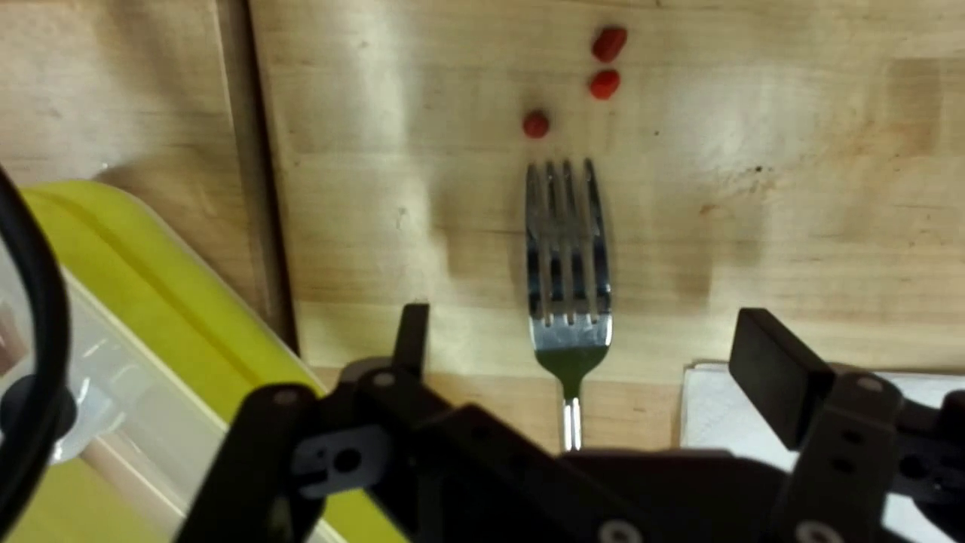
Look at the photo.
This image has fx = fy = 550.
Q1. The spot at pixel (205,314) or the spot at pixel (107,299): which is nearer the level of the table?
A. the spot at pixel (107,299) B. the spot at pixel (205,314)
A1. B. the spot at pixel (205,314)

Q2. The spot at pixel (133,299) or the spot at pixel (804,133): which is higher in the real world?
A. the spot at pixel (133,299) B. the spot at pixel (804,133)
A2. A. the spot at pixel (133,299)

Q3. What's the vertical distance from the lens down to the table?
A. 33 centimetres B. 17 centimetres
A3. B. 17 centimetres

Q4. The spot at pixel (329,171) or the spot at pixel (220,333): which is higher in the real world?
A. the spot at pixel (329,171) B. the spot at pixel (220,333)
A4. B. the spot at pixel (220,333)

